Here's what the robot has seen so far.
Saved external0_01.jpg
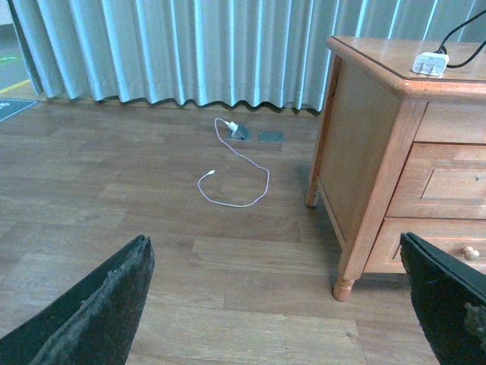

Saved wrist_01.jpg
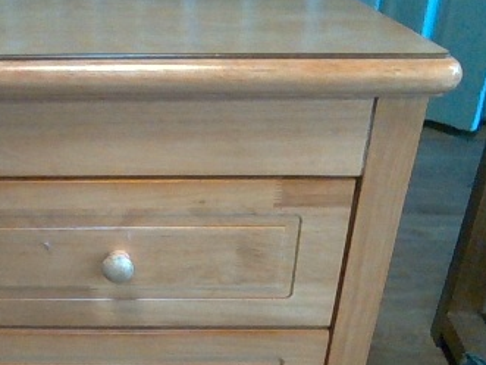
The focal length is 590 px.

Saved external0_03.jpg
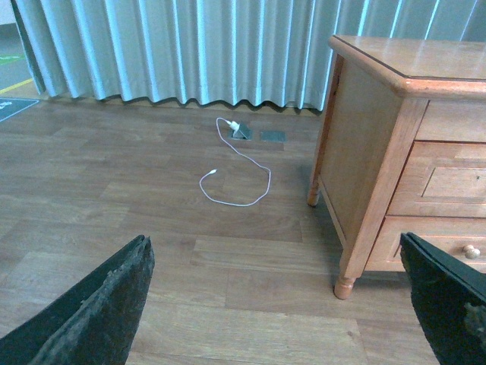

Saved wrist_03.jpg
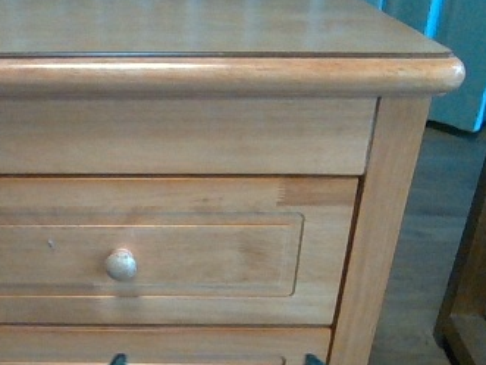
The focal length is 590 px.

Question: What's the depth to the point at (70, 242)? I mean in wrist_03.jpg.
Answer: roughly 457 mm

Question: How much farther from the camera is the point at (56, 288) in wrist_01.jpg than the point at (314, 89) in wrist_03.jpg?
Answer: 63 mm

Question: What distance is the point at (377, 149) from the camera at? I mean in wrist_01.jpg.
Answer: roughly 450 mm

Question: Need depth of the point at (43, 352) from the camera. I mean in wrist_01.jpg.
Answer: roughly 503 mm

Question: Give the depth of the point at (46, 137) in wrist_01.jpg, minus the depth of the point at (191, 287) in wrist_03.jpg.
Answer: -80 mm

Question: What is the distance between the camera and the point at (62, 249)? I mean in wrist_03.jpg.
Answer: roughly 459 mm

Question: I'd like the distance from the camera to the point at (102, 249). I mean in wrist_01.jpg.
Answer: roughly 461 mm

